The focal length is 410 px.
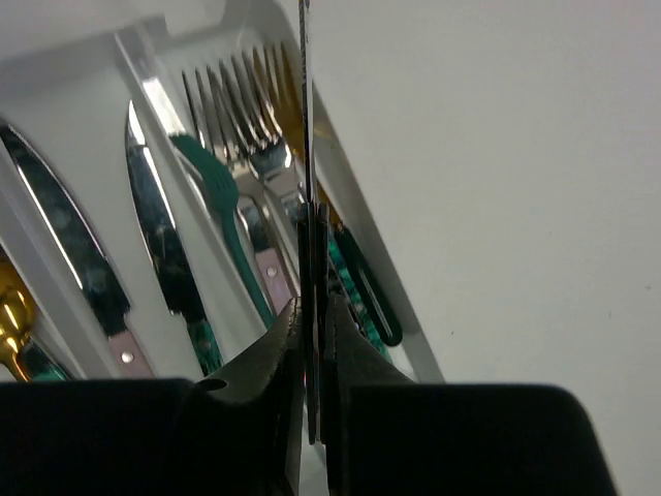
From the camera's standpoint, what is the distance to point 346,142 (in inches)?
9.95

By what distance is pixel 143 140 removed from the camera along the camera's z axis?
0.208 meters

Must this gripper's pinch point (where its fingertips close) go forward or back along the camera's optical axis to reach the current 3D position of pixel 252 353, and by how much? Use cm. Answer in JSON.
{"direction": "back", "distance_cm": 5.8}

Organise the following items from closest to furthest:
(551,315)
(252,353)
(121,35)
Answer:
1. (252,353)
2. (121,35)
3. (551,315)

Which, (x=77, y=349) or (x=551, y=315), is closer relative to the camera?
(x=77, y=349)

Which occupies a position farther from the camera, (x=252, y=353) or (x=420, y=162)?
(x=420, y=162)

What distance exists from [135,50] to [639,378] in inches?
17.58

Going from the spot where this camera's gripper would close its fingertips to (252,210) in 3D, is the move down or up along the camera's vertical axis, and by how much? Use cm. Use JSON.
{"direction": "up", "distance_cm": 4.2}

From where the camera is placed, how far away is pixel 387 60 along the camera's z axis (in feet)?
0.856

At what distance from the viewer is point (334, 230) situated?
242 mm

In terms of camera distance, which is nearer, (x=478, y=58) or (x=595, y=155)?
(x=478, y=58)

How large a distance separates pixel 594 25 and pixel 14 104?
397 mm

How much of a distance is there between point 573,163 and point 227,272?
10.84 inches

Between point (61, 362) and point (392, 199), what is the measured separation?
8.06 inches

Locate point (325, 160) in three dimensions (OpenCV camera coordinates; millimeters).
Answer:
(-4, -53, 239)

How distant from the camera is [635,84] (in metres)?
0.339

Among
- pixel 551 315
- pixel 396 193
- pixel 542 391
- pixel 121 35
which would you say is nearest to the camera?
pixel 542 391

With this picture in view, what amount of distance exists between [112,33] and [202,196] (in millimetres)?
85

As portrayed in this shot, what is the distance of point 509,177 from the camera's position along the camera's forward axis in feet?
0.972

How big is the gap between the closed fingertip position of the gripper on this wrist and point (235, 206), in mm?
96

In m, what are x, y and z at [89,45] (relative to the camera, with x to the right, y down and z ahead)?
(-0.114, -0.096, 0.188)

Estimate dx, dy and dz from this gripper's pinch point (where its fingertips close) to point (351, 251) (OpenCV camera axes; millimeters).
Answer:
(17, -19, 95)

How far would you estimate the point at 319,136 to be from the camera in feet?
0.774

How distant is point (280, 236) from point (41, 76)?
0.136m

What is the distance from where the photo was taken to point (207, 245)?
22.2 centimetres

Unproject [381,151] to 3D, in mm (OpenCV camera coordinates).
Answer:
(31, -64, 261)

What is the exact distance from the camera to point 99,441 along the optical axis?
0.102 feet
